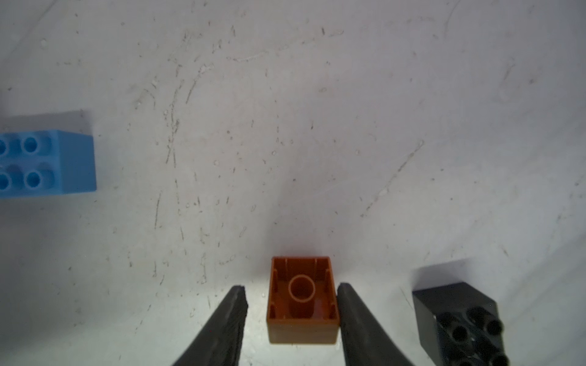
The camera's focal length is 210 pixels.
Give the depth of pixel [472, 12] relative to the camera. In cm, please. Measured from the camera, pixel [472, 12] is 11.8 cm away.
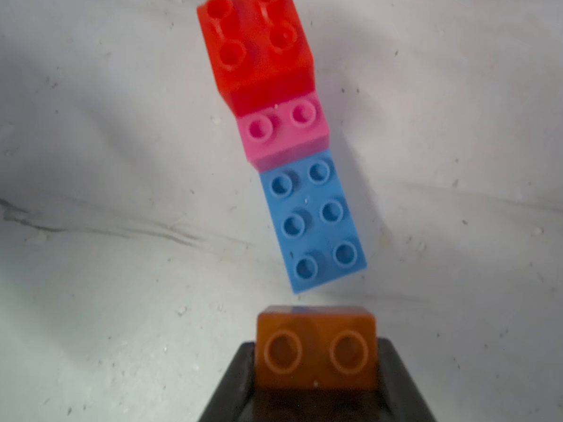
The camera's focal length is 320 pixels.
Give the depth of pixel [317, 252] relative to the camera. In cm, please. Measured from the camera, pixel [317, 252] is 12.8 cm away.
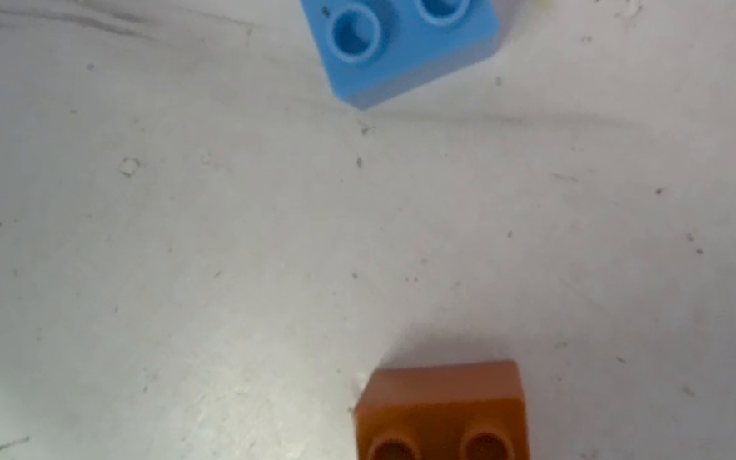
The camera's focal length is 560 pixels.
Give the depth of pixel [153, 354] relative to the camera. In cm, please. Measured from the camera, pixel [153, 354] is 13.3 cm away.
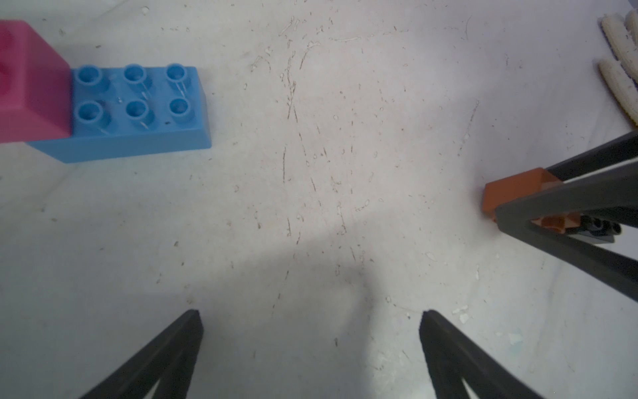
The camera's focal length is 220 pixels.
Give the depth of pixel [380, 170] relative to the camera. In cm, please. Measured from the camera, pixel [380, 170] is 13.9 cm away.
